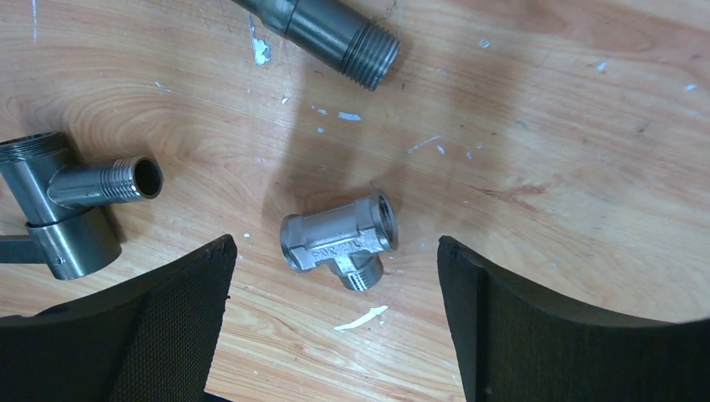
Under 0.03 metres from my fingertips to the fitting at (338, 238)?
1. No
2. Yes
2. Yes
